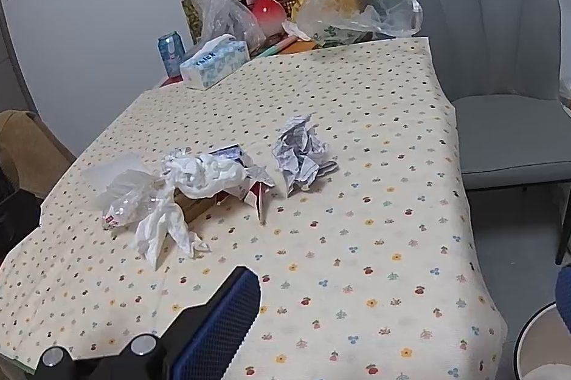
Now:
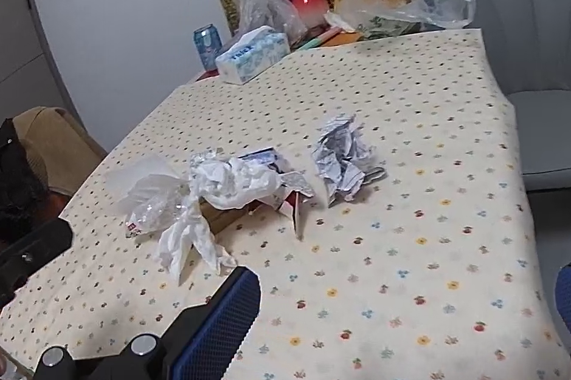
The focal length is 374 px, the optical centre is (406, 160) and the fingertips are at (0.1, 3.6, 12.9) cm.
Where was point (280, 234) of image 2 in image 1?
[245, 220]
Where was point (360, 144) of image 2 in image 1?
[315, 141]
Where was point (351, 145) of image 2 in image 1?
[307, 141]
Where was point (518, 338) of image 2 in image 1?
[453, 299]
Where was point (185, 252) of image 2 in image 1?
[160, 240]
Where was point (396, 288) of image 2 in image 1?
[347, 261]
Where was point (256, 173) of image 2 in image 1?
[224, 166]
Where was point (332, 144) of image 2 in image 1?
[291, 140]
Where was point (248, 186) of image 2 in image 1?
[217, 178]
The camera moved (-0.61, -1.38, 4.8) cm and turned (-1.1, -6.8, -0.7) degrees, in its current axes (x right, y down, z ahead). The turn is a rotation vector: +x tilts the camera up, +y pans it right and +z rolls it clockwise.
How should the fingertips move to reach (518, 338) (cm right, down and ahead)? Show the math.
Same point in image 1: (453, 299)
Lens distortion: too large to triangulate
Depth by eye ≈ 21.0 cm
Right of the camera ≈ 7.1 cm
Down from the camera ≈ 11.3 cm
From the fingertips = (right, down, depth) - fingertips = (7.1, 11.3, 21.0) - (0.1, 3.6, 12.9) = (7.0, 7.7, 8.1) cm
Would closing now pinch that exact spot? no
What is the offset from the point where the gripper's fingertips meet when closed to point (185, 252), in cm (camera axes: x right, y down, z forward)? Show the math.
Same point in image 1: (160, 240)
Lens distortion: too large to triangulate
Depth by eye ≈ 29.5 cm
Right of the camera ≈ -20.5 cm
Down from the camera ≈ 8.6 cm
From the fingertips = (right, down, depth) - fingertips = (-20.5, 8.6, 29.5) - (0.1, 3.6, 12.9) = (-20.6, 5.0, 16.6) cm
Would closing now pinch that exact spot? no
